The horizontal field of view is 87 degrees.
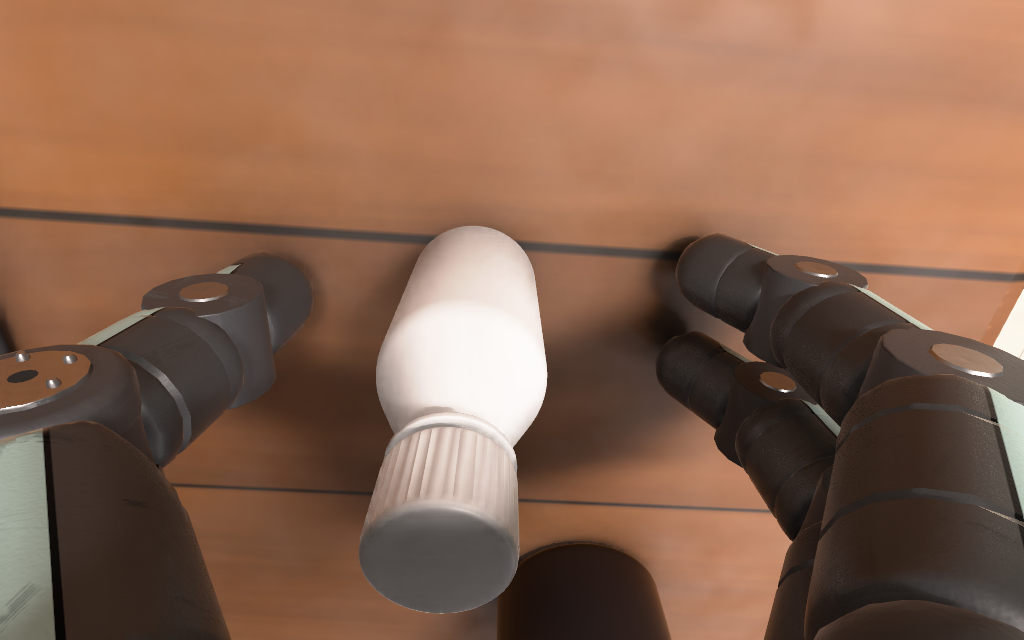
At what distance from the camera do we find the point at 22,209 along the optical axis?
150mm

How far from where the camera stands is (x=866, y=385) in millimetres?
91

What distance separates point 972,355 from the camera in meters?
0.086

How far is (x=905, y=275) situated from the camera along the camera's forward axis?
0.534ft

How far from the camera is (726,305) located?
0.133 metres

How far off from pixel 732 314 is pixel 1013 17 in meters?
0.101

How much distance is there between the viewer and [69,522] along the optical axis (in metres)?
0.061

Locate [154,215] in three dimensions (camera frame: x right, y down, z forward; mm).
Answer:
(-101, -29, 152)

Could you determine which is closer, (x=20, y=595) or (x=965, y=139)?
(x=20, y=595)

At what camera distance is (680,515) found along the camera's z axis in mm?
206

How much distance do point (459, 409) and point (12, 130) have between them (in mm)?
148

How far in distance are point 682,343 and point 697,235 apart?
3.2 cm

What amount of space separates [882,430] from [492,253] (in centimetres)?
8.8

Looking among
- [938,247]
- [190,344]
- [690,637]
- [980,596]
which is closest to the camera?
[980,596]

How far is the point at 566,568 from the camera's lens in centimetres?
19.8

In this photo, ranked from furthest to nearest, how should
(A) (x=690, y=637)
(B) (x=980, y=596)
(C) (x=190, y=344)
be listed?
(A) (x=690, y=637)
(C) (x=190, y=344)
(B) (x=980, y=596)

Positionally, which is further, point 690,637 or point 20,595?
point 690,637

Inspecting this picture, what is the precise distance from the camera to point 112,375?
0.280ft

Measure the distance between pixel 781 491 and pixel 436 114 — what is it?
0.397ft

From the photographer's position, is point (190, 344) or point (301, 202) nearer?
point (190, 344)

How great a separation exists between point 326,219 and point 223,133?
3.3 cm

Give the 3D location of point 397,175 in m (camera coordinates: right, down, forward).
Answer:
(-0.031, -0.040, 0.148)

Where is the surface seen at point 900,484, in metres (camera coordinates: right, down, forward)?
(0.043, 0.018, 0.060)
